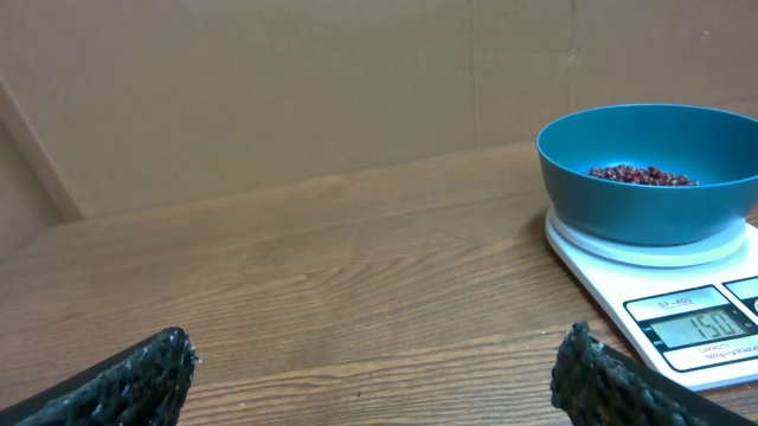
Q1. Would the display at [706, 326] remain out ahead of the end effector after it moves 28 cm forward? Yes or no?
A1. No.

Q2. What's the remaining forward stroke to the white scale at [675, 291]?
A2. Roughly 15.0 cm.

Q3. How far are you from the round deep blue plastic bowl at [695, 141]? Measure from the fingertips.
A3. Roughly 39.2 cm.

Q4. How far should you strafe to line up with the white scale at [675, 291]?
A4. Right by 21.2 cm.

